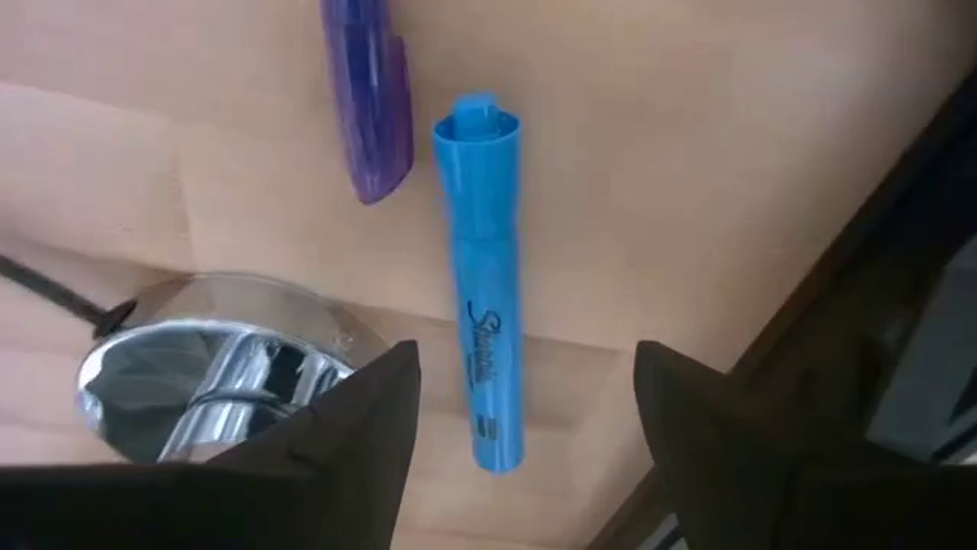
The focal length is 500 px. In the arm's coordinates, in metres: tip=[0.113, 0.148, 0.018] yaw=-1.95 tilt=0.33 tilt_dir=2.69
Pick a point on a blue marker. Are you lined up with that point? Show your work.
Blue marker: pixel (477, 136)
Spot straight below the gripper: (527, 296)
Error right in the image ≈ -0.012 m
Error up in the image ≈ 0.043 m
Image right, in the arm's axes = (cos(yaw), sin(yaw)) = (cos(-1.95), sin(-1.95)) = (-0.370, -0.929)
Image up, in the arm's axes = (-sin(yaw), cos(yaw)) = (0.929, -0.370)
Move = error right · image right + error up · image up = -0.012 · (-0.370, -0.929) + 0.043 · (0.929, -0.370) = (0.044, -0.005) m
New position = tip + move = (0.113, 0.148) + (0.044, -0.005) = (0.157, 0.143) m
Length of the move = √(0.044² + (-0.005)²) = 0.044 m
Lined up (within 0.02 m)? 0.044 ≥ 0.02, so no
